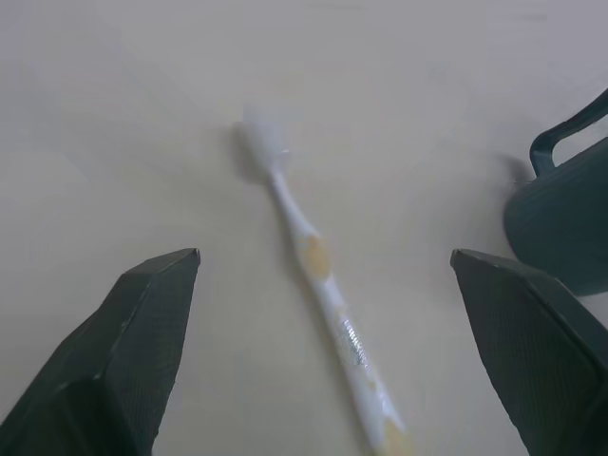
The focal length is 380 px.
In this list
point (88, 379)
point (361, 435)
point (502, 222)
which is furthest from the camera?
point (502, 222)

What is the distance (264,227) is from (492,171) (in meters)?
0.163

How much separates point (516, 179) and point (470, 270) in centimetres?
19.1

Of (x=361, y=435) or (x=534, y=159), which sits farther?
(x=534, y=159)

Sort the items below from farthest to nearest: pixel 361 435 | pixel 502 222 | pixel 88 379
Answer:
pixel 502 222, pixel 361 435, pixel 88 379

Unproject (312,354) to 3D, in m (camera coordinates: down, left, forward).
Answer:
(0.052, -0.003, 0.156)

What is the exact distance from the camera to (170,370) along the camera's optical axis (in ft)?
0.256

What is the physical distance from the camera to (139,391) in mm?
64

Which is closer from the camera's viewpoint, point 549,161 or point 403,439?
point 403,439

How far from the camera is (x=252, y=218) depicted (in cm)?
17.6

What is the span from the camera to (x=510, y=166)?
0.251m

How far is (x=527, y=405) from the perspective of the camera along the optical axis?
6.9 centimetres

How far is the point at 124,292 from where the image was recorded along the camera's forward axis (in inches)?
2.70

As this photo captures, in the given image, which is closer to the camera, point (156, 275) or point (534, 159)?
point (156, 275)

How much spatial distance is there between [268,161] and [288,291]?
0.066 meters

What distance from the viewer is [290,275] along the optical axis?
0.554 feet

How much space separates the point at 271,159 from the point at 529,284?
5.55 inches

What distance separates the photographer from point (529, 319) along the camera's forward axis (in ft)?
0.223

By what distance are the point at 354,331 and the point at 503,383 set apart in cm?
8.8

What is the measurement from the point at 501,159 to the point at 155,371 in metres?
0.254

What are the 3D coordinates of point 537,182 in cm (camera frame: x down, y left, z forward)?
(-2.8, -14.1, 22.4)

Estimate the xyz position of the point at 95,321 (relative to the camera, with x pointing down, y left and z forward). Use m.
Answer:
(0.016, 0.035, 0.063)

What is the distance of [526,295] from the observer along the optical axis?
0.069 meters
